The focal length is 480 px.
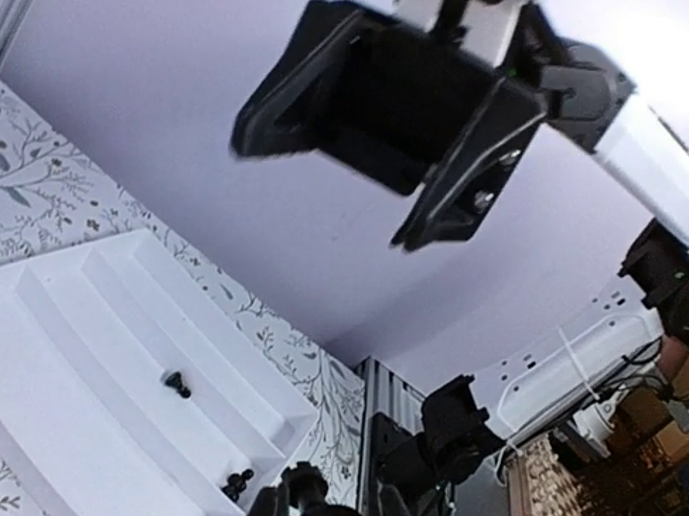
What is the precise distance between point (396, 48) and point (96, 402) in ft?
1.049

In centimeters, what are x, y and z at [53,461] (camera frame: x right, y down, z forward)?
(-19.4, 13.7, 26.2)

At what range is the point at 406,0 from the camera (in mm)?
188

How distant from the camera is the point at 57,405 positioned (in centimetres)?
29.6

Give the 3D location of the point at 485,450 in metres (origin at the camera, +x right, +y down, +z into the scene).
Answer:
(0.141, 0.189, 0.437)

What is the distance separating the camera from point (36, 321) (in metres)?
0.328

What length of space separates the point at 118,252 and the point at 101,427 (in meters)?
0.193

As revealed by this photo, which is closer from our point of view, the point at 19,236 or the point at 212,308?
the point at 19,236

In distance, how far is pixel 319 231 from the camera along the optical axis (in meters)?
0.624

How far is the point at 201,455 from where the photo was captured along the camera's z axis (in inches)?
14.23

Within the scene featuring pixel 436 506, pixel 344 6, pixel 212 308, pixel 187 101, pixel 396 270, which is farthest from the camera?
pixel 396 270

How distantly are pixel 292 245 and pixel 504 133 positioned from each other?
19.43 inches

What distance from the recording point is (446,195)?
0.140 m

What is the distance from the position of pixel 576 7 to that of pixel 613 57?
0.252 feet

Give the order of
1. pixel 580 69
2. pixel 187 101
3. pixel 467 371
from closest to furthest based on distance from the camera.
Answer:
pixel 580 69 → pixel 187 101 → pixel 467 371

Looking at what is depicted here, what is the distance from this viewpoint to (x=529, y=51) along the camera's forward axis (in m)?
0.244

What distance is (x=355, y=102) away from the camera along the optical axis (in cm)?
20.4

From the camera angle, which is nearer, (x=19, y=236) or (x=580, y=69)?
(x=580, y=69)

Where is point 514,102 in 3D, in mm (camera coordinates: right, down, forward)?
(63, -57, 164)

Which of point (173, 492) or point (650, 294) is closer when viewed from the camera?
point (173, 492)

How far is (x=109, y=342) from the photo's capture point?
0.372 metres

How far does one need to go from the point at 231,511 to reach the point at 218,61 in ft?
1.622

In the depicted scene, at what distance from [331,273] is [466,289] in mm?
185
